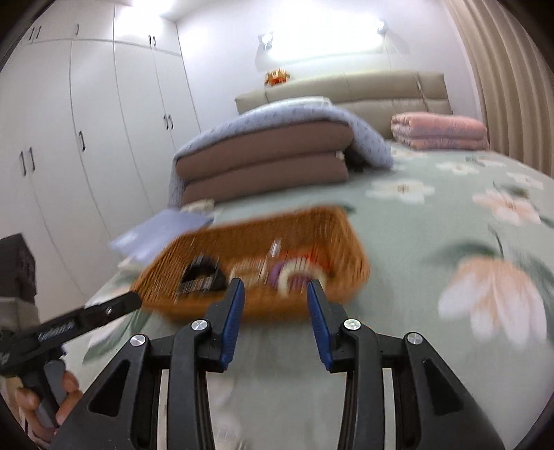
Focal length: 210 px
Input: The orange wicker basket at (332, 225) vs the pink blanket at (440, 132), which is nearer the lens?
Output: the orange wicker basket
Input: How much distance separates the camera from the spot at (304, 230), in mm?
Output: 327 millimeters
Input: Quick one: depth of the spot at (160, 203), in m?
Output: 1.409 meters
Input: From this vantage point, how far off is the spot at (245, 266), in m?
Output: 0.291 meters
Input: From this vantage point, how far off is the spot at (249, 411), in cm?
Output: 13.2 centimeters
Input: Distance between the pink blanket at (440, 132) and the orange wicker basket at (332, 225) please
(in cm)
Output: 114.9 centimeters
